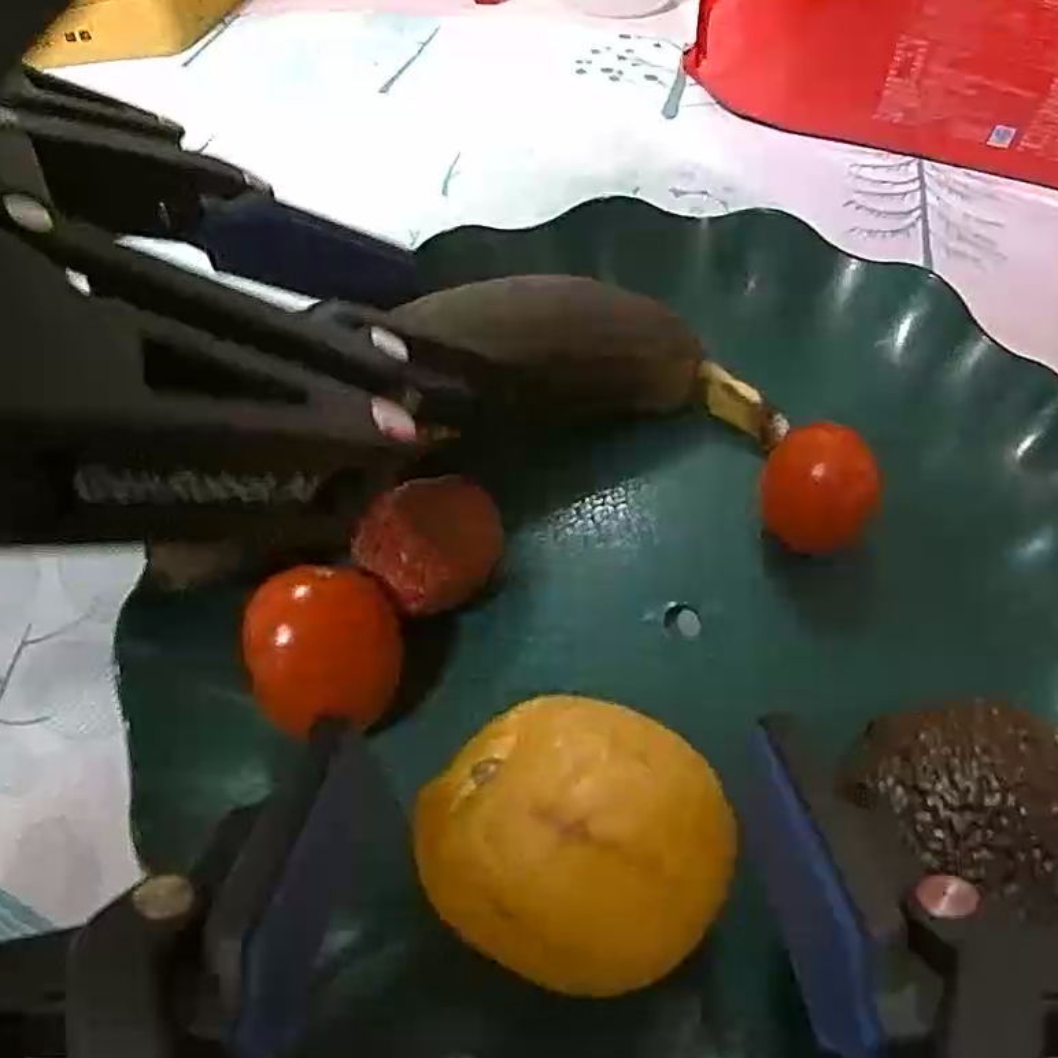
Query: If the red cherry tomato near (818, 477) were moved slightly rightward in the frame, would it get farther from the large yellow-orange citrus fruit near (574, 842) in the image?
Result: Yes.
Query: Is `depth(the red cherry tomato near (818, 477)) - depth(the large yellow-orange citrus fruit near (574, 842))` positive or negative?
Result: Positive.
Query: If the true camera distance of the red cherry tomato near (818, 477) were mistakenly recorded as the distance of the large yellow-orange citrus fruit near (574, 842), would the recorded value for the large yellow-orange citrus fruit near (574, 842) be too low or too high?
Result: Too high.
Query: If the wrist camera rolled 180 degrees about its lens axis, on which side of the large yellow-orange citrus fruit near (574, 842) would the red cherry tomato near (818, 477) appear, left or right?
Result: Left.
